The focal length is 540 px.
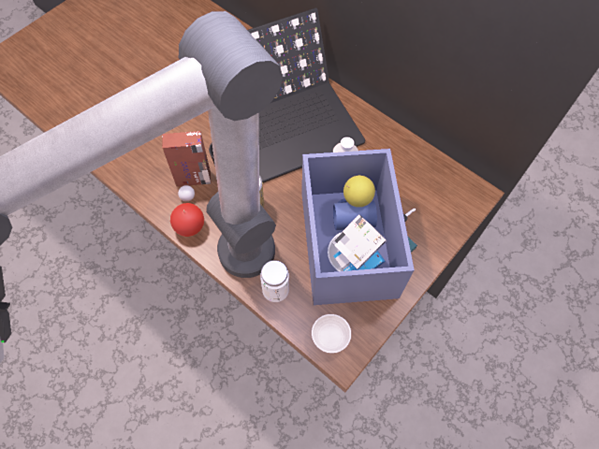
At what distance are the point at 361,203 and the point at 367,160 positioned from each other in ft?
0.332

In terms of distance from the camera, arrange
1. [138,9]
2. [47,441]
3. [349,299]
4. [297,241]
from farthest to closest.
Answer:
[47,441]
[138,9]
[297,241]
[349,299]

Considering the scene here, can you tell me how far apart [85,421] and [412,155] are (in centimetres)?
147.1

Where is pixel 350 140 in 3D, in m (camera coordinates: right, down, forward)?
(0.121, -0.199, 1.292)

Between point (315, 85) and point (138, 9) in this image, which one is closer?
point (315, 85)

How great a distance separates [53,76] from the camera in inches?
60.90

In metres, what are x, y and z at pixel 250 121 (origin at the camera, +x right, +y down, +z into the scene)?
(-0.075, -0.158, 0.832)

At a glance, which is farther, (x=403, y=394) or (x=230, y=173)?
(x=403, y=394)

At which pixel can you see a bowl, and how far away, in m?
(331, 333), 1.211 m

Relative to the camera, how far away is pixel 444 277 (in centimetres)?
199.9

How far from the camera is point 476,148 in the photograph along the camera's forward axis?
4.588 ft

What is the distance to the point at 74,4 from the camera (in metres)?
1.680

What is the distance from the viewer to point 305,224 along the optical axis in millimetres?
1316

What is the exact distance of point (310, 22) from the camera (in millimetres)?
1423

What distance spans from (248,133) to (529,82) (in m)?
0.657

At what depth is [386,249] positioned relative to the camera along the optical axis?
1309 millimetres

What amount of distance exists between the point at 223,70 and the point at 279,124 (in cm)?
75.5

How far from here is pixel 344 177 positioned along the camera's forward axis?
51.73 inches

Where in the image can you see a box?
[186,158]
